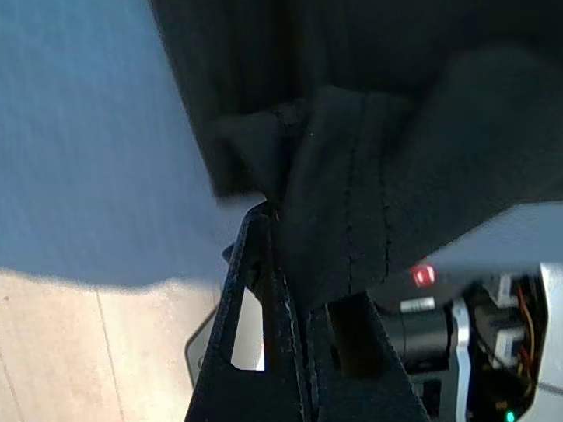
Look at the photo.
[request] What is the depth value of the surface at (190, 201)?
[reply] 19 cm.
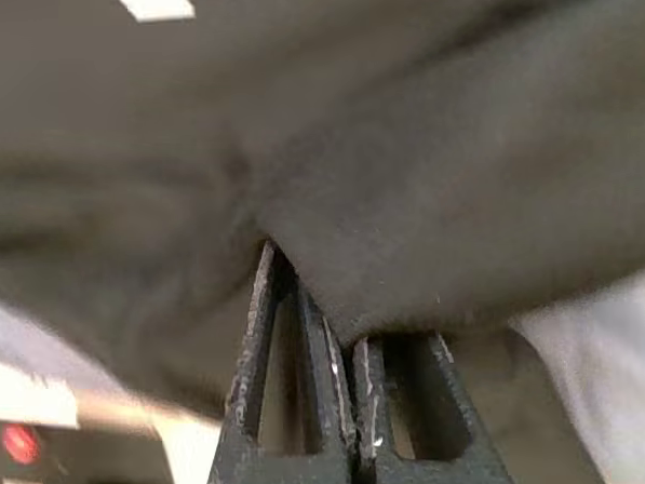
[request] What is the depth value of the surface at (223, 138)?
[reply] 19 cm.
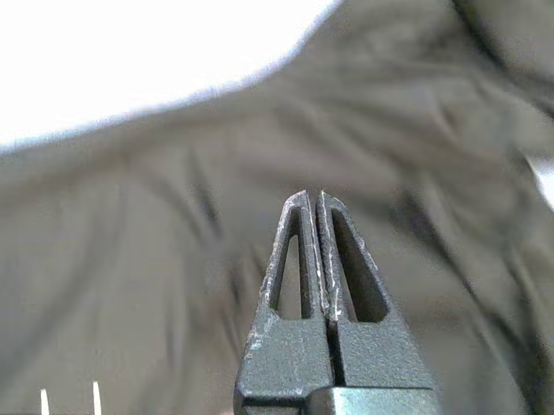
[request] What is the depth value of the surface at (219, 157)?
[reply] 22 cm.
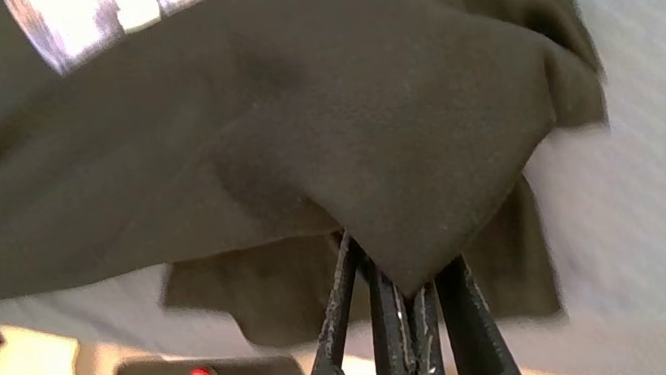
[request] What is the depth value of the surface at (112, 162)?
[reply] 22 cm.
